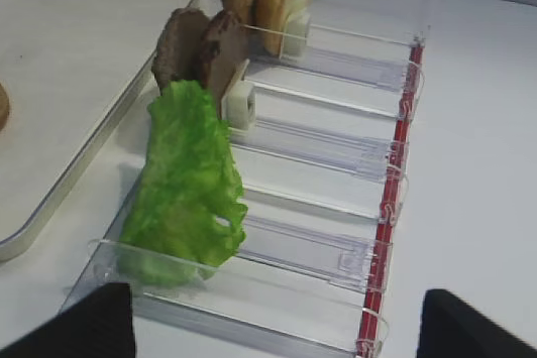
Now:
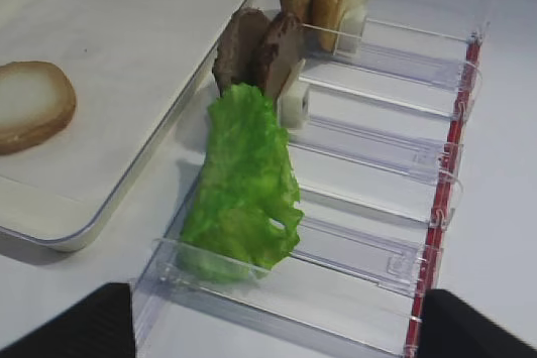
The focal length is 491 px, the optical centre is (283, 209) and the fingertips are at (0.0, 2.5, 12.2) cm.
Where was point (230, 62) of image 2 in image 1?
[170, 60]
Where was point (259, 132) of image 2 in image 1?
[199, 125]
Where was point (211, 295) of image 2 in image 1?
[156, 301]
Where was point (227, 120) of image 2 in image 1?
[167, 117]
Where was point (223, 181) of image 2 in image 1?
[163, 178]
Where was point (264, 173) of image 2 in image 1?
[206, 168]
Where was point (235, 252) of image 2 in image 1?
[179, 251]
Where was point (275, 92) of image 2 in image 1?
[218, 91]
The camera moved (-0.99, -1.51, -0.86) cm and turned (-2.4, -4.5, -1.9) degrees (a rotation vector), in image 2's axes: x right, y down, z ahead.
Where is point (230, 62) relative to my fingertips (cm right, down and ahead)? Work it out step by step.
Match in image 1: (170, 60)
Lens distortion: small
Without the rotation = (170, 60) rotated by (2.4, 4.5, 1.9) degrees = (214, 37)
Shift in y = 37 − 62 = -25 px
Pixels from centre = 37 − 209 = -172 px
Depth = (focal length × move down − pixels from centre × move ahead) ÷ shift = (491 × (-1.51) − (-172) × (-0.86)) ÷ (-25) = (-741.41 − 147.92) ÷ (-25) = -889.33 ÷ (-25) = 35.6 cm
Right of the camera = (x − centre x) × depth ÷ focal length = (230 − 283) × 35.6 ÷ 491 = -3.8 cm
Down from the camera = (y − centre y) × depth ÷ focal length = (62 − 209) × 35.6 ÷ 491 = -10.7 cm
From the fingertips = (right, down, depth) − fingertips = (-3.8, -10.7, 35.6) − (0.0, 2.5, 12.2) = (-3.8, -13.2, 23.4) cm
Between the fingers? no
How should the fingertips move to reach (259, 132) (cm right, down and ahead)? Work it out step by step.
Match in image 1: (199, 125)
Lens distortion: small
Without the rotation = (199, 125) rotated by (2.4, 4.5, 1.9) degrees = (241, 103)
Shift in y = 103 − 132 = -29 px
Pixels from centre = 103 − 209 = -106 px
Depth = (focal length × move down − pixels from centre × move ahead) ÷ shift = (491 × (-1.51) − (-106) × (-0.86)) ÷ (-29) = (-741.41 − 91.16) ÷ (-29) = -832.57 ÷ (-29) = 28.7 cm
Right of the camera = (x − centre x) × depth ÷ focal length = (259 − 283) × 28.7 ÷ 491 = -1.4 cm
Down from the camera = (y − centre y) × depth ÷ focal length = (132 − 209) × 28.7 ÷ 491 = -4.5 cm
From the fingertips = (right, down, depth) − fingertips = (-1.4, -4.5, 28.7) − (0.0, 2.5, 12.2) = (-1.4, -7.0, 16.5) cm
Between the fingers? no
